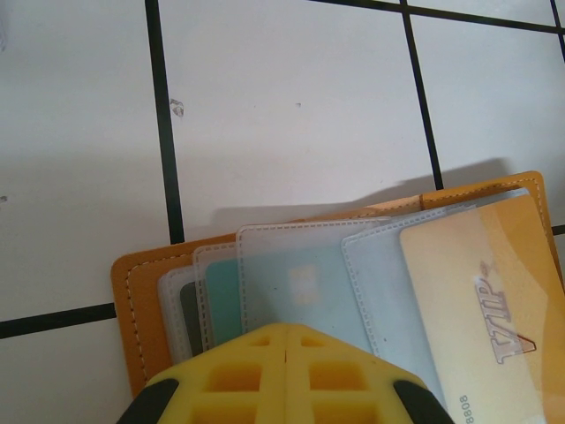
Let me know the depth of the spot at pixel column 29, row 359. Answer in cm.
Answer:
Around 8.4 cm.
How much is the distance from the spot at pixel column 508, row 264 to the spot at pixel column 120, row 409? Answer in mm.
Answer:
~125 mm
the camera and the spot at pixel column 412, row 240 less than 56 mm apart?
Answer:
nope
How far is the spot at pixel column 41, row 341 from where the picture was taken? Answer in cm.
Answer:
8.5 cm, roughly.
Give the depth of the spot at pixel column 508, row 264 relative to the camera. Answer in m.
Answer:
That's 0.116 m.
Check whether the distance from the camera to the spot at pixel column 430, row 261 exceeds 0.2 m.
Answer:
nope
